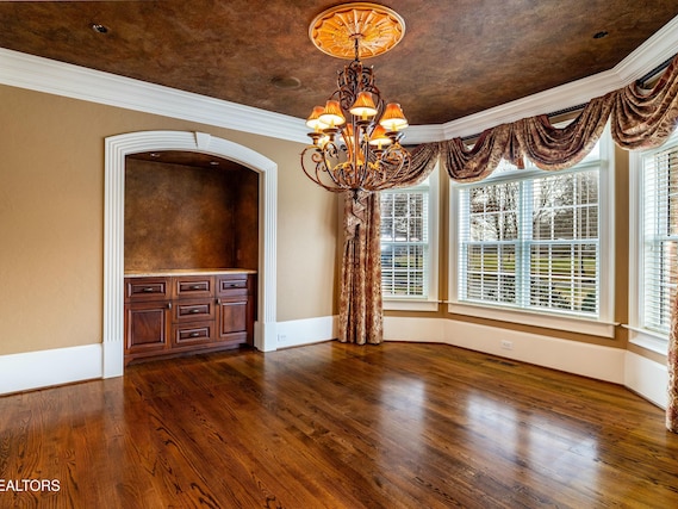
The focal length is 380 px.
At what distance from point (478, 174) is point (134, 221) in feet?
14.9

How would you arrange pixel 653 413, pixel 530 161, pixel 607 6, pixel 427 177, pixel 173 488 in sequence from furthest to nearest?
pixel 427 177 → pixel 530 161 → pixel 653 413 → pixel 607 6 → pixel 173 488

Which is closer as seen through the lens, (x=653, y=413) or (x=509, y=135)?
(x=653, y=413)

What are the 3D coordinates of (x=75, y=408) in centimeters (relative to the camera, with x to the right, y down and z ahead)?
(-210, 123, 303)

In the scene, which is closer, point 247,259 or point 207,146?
point 207,146

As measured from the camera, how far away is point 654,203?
3.39 m

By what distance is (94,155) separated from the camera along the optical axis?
3.68 metres

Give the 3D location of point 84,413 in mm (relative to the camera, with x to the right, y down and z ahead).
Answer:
(-1981, 1231, 2948)

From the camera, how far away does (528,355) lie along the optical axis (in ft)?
14.4

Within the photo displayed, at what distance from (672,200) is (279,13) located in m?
3.46

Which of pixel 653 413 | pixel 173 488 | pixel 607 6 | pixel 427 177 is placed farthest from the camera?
pixel 427 177

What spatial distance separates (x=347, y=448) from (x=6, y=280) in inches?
126

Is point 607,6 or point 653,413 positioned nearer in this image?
point 607,6

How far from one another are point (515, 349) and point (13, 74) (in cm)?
568

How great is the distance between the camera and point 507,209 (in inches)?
183

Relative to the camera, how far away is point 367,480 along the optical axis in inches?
84.2

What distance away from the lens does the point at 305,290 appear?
5189 millimetres

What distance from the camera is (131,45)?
10.1 ft

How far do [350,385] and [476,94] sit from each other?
3.27 meters

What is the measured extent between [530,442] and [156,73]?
4.33 metres

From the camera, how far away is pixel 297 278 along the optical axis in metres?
5.11

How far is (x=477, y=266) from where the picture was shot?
16.3 feet

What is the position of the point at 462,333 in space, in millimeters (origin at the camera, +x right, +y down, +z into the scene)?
(1617, 1028, 5031)
